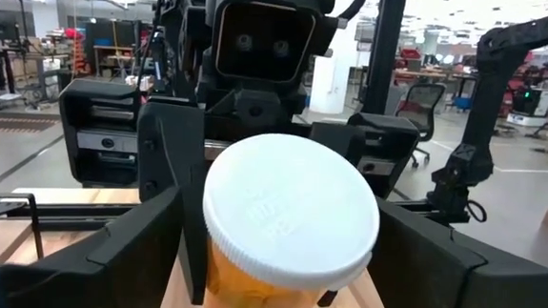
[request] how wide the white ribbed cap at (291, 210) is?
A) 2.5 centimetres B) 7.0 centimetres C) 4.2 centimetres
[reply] C) 4.2 centimetres
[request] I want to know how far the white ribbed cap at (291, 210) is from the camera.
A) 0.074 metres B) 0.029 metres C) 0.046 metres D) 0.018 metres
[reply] A) 0.074 metres
